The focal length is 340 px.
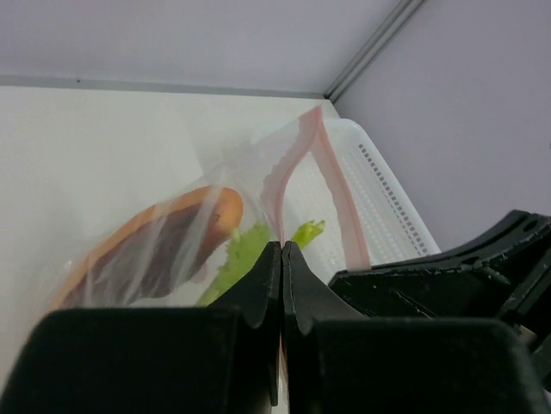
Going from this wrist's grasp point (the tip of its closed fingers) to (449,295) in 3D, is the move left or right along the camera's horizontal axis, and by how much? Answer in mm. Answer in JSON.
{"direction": "right", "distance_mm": 91}

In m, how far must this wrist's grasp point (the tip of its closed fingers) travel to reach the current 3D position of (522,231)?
0.126

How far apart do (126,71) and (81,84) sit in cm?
7.1

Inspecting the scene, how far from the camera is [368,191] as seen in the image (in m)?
0.634

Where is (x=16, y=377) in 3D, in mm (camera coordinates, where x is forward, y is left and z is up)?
(31, 24, -16)

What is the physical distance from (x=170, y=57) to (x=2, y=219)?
34.4 cm

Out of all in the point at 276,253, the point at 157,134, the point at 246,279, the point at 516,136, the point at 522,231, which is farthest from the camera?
the point at 516,136

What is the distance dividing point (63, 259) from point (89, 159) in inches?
5.66

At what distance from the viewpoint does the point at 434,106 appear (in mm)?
685

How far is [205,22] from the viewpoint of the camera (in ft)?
1.721

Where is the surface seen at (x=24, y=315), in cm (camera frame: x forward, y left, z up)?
(33.9, 26.0, -11.0)

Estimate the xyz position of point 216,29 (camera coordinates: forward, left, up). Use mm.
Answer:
(545, 104, 290)

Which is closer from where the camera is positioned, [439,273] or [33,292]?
[439,273]

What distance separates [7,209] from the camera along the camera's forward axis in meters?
0.375

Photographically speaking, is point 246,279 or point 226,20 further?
point 226,20

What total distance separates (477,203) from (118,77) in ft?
2.255

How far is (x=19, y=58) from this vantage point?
447 millimetres

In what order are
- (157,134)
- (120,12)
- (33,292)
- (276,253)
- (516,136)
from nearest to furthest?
1. (276,253)
2. (33,292)
3. (120,12)
4. (157,134)
5. (516,136)

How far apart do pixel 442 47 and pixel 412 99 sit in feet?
0.357

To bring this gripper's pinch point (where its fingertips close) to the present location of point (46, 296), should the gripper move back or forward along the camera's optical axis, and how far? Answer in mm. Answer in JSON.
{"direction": "forward", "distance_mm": 206}

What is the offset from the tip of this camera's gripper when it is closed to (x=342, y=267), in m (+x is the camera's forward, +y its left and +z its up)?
(0.432, -0.107, -0.085)

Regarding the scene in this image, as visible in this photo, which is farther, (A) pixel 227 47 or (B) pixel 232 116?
(B) pixel 232 116

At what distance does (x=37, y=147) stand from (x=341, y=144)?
1.587 feet

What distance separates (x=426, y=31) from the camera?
67.1 centimetres

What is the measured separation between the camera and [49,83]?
480 mm

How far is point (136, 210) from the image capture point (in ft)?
1.474

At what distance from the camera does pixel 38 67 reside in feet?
1.541
